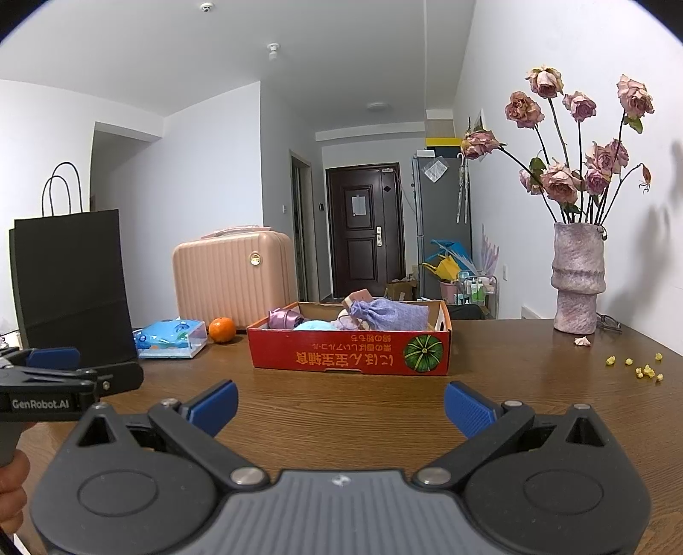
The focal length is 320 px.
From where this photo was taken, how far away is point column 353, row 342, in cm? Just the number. 47.1
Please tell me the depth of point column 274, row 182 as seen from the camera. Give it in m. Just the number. 3.096
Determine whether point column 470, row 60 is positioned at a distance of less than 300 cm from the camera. yes
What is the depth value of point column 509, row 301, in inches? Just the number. 68.9
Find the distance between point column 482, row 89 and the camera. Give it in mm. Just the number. 1694
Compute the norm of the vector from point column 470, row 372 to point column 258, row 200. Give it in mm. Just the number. 2836
